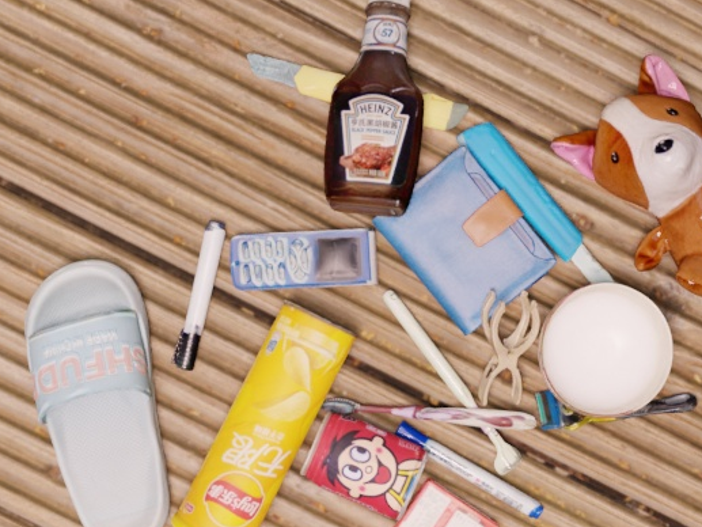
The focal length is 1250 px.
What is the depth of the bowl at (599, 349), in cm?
106.6
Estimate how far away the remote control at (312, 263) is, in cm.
107.1
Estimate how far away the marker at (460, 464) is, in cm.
108.6
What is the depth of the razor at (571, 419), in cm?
108.9
